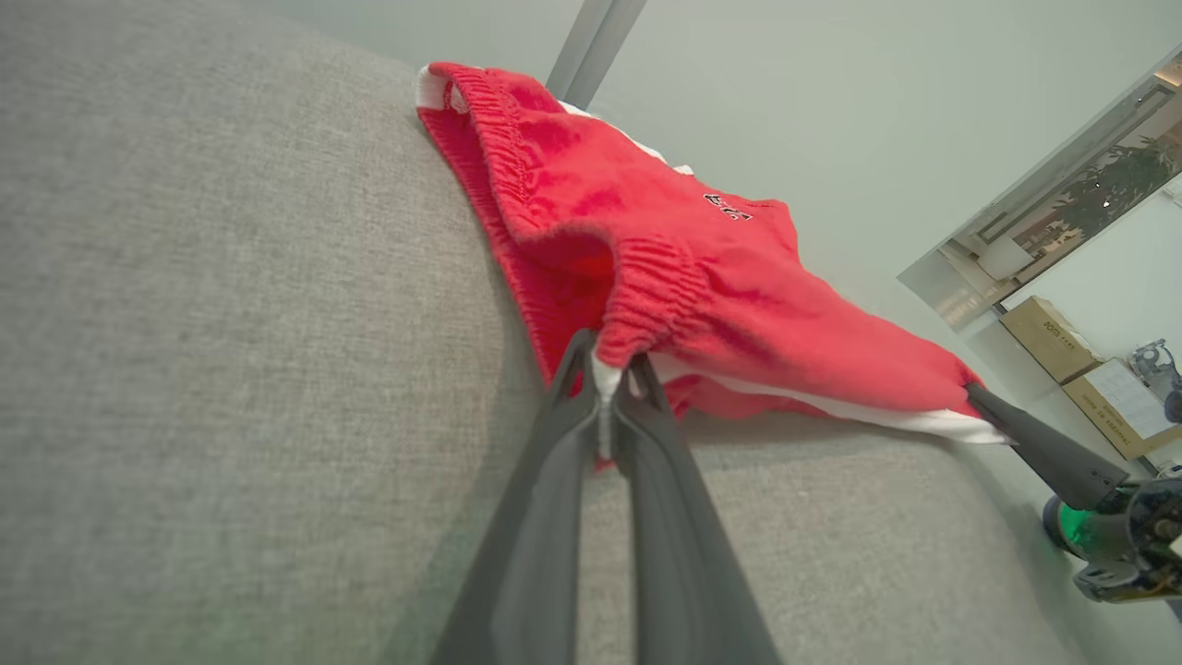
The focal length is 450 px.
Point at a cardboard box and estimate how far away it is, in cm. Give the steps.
Pixel: (1036, 324)
Opposite edges: (1019, 305), (1081, 373)
Apparent size = sqrt((1081 - 1019)^2 + (373 - 305)^2) = 92 px
Real size ≈ 49.2 cm
Depth = focal length * real size / apparent size = 450 * 49.2 / 92 = 240.7 cm
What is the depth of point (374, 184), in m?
0.145
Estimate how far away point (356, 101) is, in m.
0.171
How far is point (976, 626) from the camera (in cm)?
16.6
